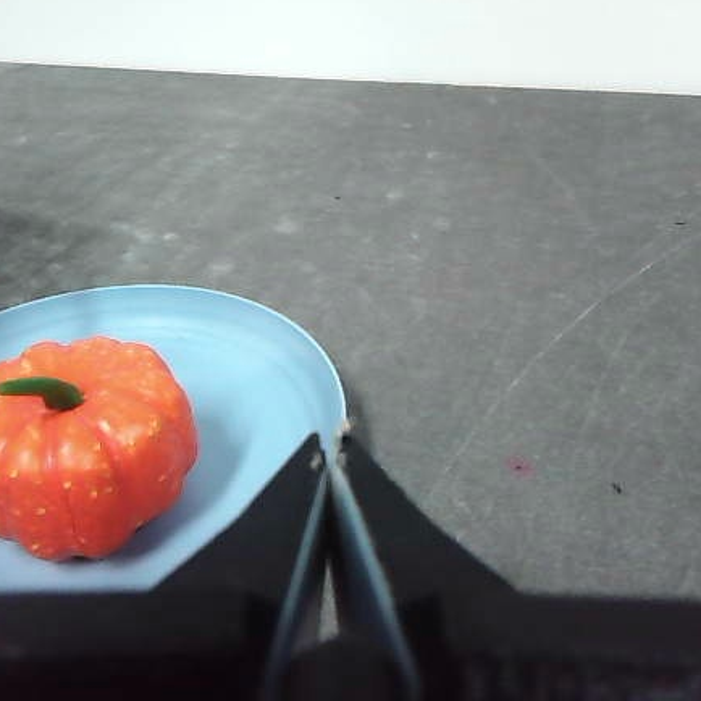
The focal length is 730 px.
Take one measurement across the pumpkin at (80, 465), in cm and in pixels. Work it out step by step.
Actual size ≈ 7.6 cm
Edge pixels: (68, 343), (89, 557)
Size in the image = √((89 - 68)² + (557 - 343)²) = 215 px
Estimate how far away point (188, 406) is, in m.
0.264
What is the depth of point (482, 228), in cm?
46.8
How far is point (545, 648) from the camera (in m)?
0.053
